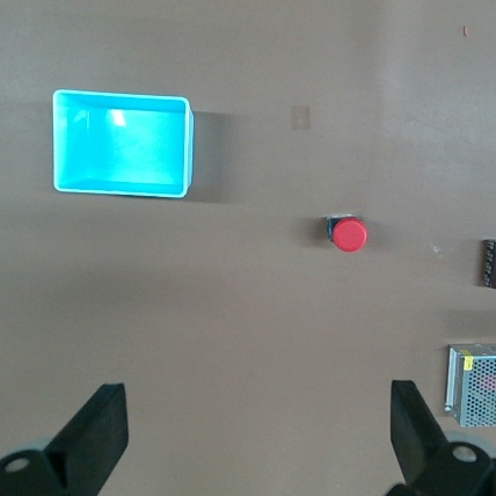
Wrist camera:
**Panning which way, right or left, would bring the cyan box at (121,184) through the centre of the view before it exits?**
Left

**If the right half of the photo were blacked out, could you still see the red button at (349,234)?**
No

